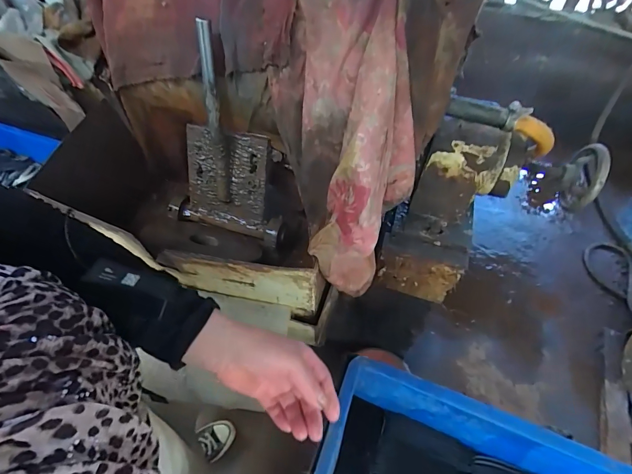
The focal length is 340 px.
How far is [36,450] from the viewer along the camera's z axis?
0.528 ft

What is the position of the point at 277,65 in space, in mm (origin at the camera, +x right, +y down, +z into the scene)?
(-53, -237, 477)

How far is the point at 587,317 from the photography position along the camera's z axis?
1279 mm

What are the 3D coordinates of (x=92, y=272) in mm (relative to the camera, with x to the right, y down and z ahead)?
(-181, 29, 279)

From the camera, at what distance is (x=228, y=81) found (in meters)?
0.516

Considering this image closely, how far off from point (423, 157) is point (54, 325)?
1.769 feet

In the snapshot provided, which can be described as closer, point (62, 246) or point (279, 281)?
point (62, 246)

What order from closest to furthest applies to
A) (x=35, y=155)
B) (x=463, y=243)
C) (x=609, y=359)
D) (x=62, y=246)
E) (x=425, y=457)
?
(x=62, y=246) → (x=425, y=457) → (x=463, y=243) → (x=35, y=155) → (x=609, y=359)

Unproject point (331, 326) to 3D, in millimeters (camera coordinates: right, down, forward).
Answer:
(45, 251, 968)

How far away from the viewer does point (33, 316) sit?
0.188 metres

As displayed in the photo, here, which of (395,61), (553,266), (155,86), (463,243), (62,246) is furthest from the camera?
(553,266)

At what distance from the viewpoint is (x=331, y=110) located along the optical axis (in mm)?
493

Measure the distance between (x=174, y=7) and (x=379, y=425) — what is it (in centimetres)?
68.0

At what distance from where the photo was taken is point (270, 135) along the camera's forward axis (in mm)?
559

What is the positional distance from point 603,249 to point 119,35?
1.894 meters

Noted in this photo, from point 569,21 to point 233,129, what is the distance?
2.542m

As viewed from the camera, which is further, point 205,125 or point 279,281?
point 205,125

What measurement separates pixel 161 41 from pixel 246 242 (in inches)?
13.74

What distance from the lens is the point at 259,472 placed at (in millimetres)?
954

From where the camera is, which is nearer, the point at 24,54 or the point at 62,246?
the point at 62,246

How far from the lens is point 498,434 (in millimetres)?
421

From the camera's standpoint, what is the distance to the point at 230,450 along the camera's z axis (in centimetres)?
100.0

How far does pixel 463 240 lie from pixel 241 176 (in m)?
0.428
